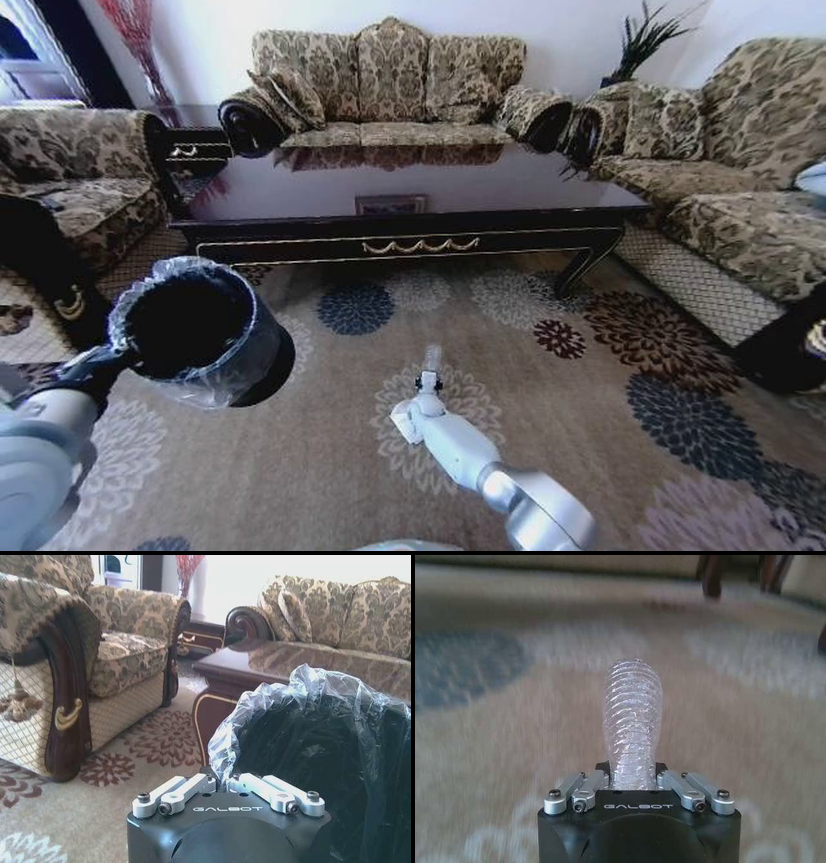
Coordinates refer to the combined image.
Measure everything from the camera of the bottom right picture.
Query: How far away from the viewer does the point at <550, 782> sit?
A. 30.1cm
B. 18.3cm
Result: A
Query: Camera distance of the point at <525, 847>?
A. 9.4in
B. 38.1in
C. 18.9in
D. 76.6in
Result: A
